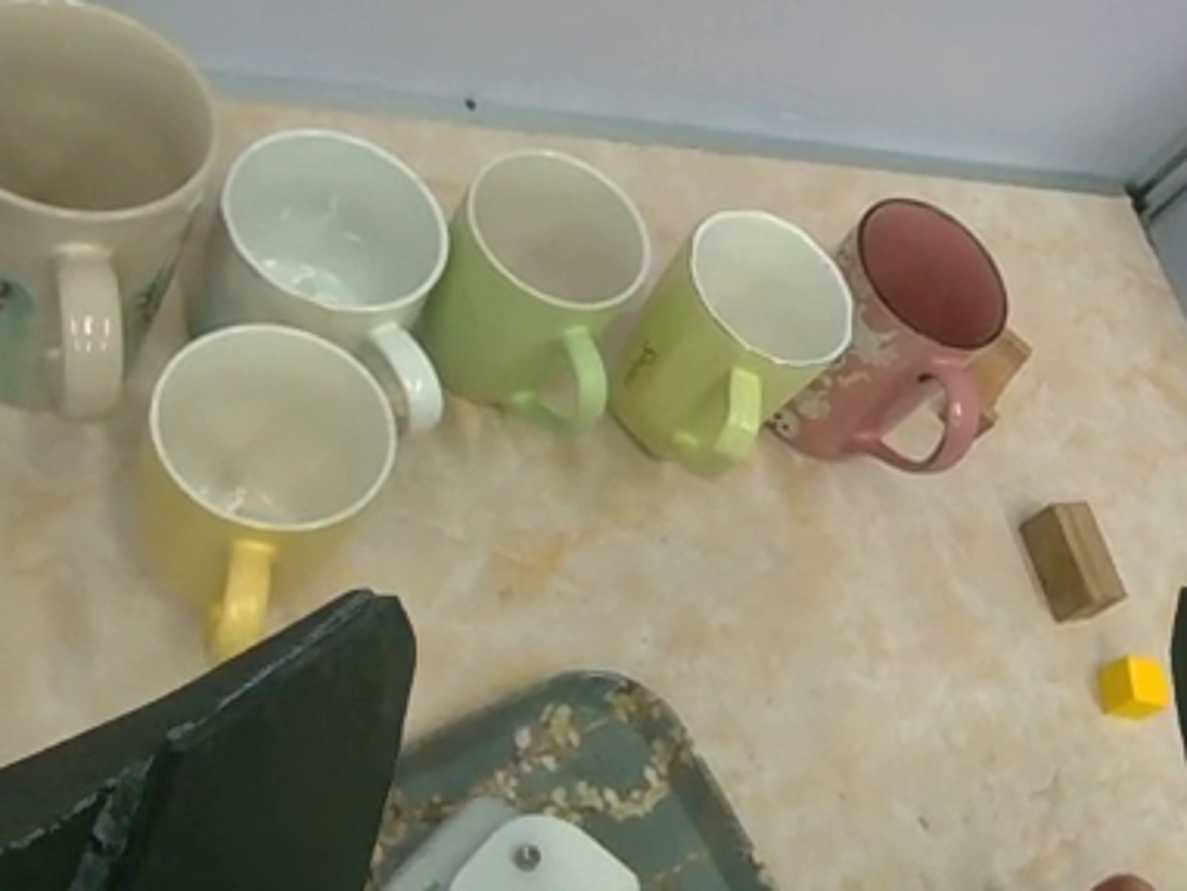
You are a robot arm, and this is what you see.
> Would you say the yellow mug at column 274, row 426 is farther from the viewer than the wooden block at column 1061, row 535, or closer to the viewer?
closer
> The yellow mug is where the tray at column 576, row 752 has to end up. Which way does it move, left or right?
left
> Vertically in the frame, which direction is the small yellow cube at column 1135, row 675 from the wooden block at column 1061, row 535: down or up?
down
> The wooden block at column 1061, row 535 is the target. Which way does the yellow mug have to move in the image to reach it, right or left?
right
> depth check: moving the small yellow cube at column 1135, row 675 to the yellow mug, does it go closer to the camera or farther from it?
closer
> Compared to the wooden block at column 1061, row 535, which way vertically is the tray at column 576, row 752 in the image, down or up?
down
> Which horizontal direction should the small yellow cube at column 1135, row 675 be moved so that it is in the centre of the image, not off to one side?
left
